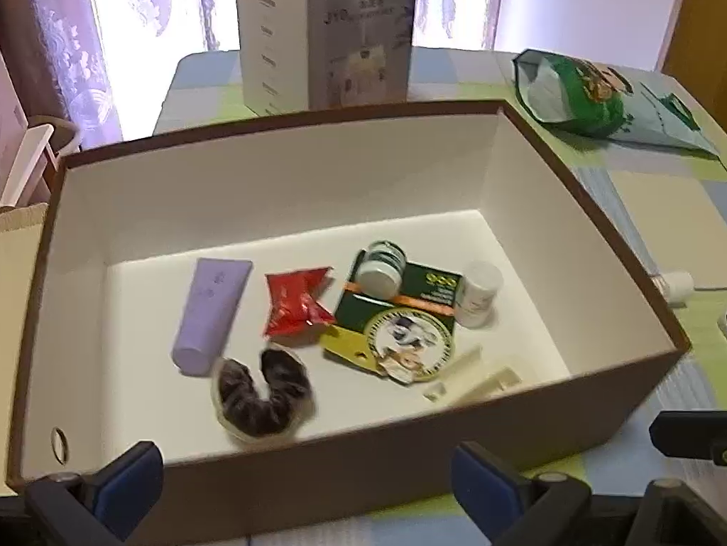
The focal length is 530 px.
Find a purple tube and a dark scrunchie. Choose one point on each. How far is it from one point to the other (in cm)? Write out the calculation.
Purple tube: at (219, 280), depth ≈ 39.4 cm
Dark scrunchie: at (254, 414), depth ≈ 30.3 cm
Difference in the image plane ≈ 9.2 cm
Depth difference = 39.4 - 30.3 = 9.1 cm
Total distance = sqrt(difference in the image plane^2 + depth difference^2) = sqrt(9.2^2 + 9.1^2) = 12.9 cm
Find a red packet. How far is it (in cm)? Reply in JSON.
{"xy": [293, 312], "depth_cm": 36.3}
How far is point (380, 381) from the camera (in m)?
0.355
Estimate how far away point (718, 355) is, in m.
0.355
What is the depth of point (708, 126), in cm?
58.0
